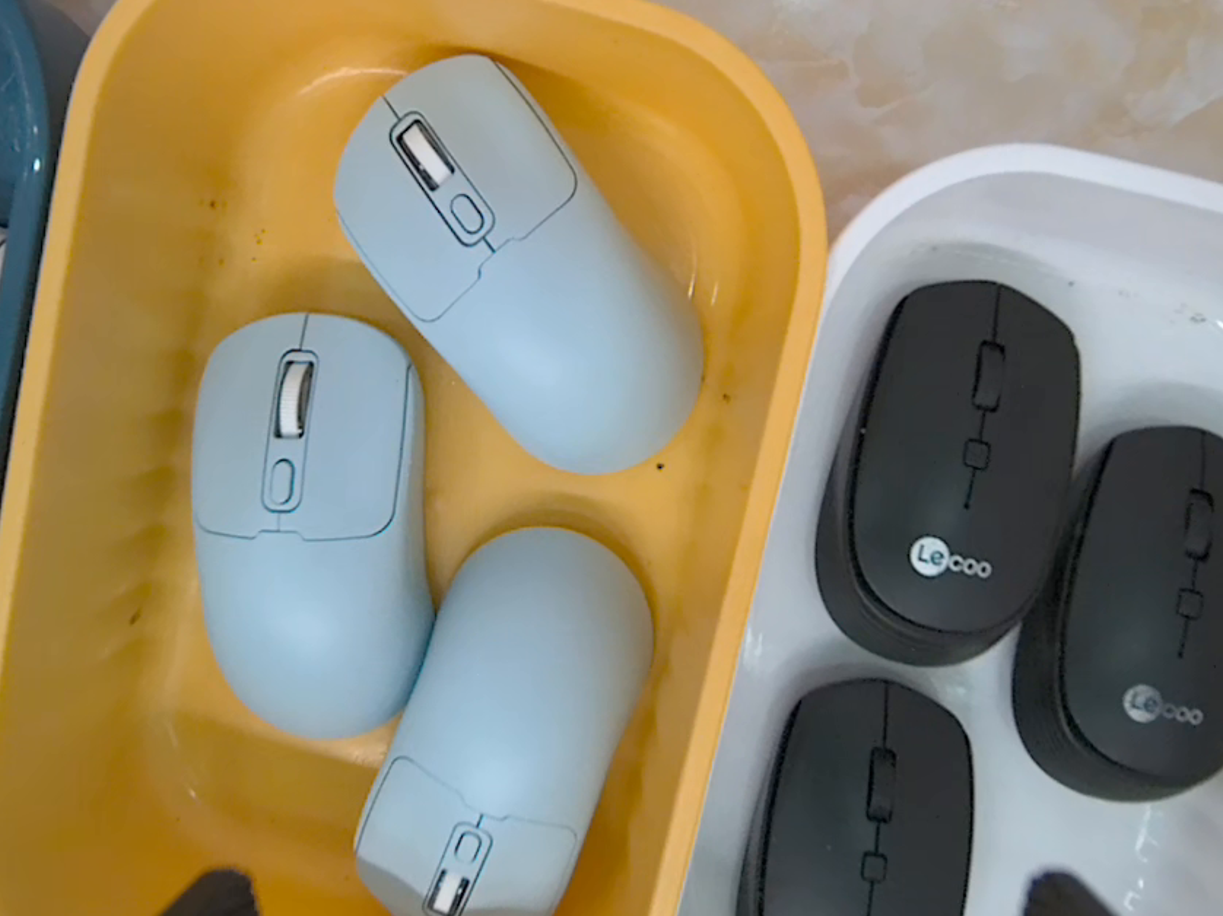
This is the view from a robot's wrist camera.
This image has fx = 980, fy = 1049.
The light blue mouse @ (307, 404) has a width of 5.5 centimeters.
